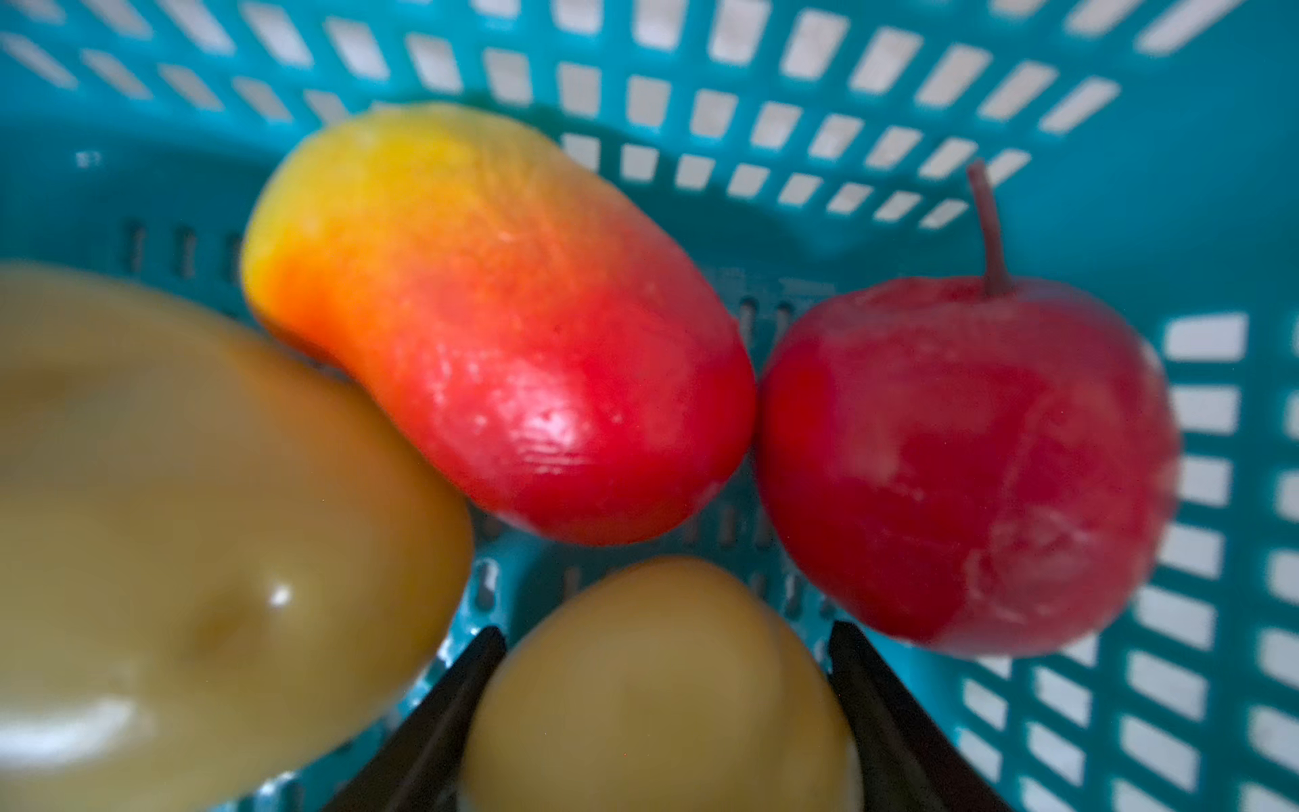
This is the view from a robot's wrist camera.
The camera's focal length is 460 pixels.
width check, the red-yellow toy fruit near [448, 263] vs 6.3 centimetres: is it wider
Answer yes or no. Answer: No.
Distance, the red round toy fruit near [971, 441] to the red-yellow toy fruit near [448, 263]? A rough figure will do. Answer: 7 centimetres.
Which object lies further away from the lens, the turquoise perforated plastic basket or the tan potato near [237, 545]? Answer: The turquoise perforated plastic basket.
